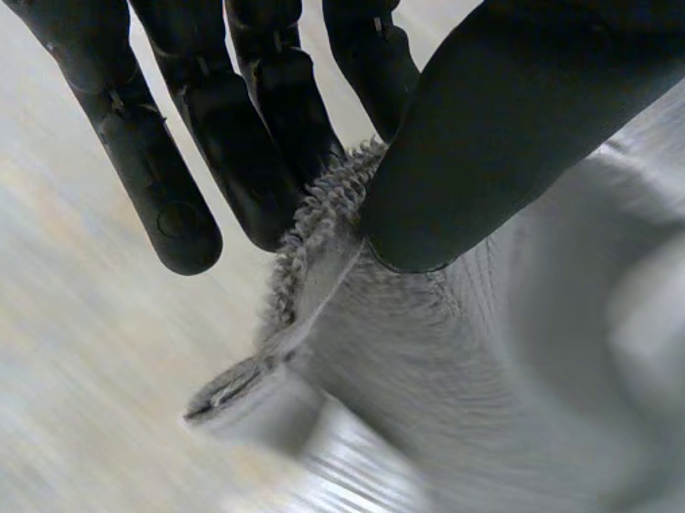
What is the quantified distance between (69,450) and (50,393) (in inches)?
2.02

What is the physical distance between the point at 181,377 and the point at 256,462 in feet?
0.334

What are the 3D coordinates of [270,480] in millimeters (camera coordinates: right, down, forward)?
(-65, 201, 473)

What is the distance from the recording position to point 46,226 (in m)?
0.462

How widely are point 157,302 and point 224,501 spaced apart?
0.612 ft

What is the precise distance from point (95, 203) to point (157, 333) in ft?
0.421

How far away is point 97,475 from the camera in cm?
45.1

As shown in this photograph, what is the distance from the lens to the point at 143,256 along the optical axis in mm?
473

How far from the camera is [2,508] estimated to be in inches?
17.24

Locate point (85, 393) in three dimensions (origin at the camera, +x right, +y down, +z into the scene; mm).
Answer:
(-223, 119, 455)

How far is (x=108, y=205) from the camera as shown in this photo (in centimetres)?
47.2

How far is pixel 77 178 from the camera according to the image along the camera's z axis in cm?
46.9

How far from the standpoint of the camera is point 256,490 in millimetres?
470

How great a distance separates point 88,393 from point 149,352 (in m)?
0.061

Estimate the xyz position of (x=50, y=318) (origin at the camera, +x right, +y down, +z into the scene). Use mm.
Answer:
(-254, 54, 456)

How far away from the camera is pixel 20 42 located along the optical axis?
470 mm

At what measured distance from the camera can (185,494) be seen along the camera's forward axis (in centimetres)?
46.0

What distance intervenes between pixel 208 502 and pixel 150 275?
208 millimetres
